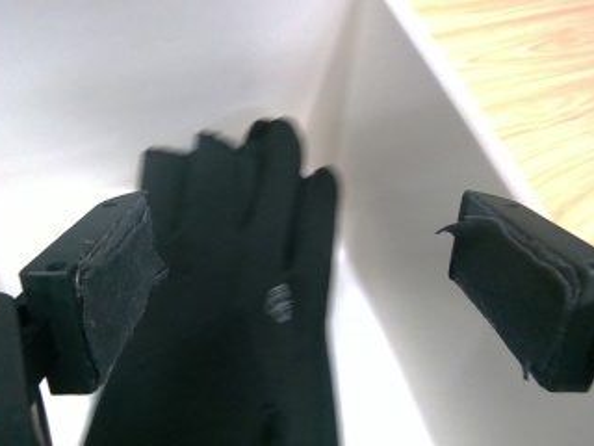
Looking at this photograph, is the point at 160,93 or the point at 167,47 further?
the point at 160,93

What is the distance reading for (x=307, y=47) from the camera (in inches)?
8.17

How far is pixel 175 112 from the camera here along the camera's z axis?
0.212 m

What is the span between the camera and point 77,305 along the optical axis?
6.8cm

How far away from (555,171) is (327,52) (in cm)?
25.0

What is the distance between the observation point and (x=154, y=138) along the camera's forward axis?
22.2 cm

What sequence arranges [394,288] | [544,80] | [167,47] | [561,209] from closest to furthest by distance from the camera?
[167,47] → [394,288] → [561,209] → [544,80]

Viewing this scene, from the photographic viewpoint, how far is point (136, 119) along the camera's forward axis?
20.6 centimetres

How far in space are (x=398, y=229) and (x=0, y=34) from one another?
207 mm

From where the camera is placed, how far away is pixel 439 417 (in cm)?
23.4

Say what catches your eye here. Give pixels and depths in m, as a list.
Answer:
- glove (238, 307): 0.203 m

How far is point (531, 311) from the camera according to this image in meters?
0.080

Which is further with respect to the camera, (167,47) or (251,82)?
(251,82)

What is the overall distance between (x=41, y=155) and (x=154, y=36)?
0.300 feet

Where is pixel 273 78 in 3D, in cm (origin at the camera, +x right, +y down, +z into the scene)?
(-1.3, -7.8, 21.8)

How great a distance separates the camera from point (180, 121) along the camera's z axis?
0.721 feet

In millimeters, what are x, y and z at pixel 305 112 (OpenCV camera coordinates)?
(5, -69, 251)
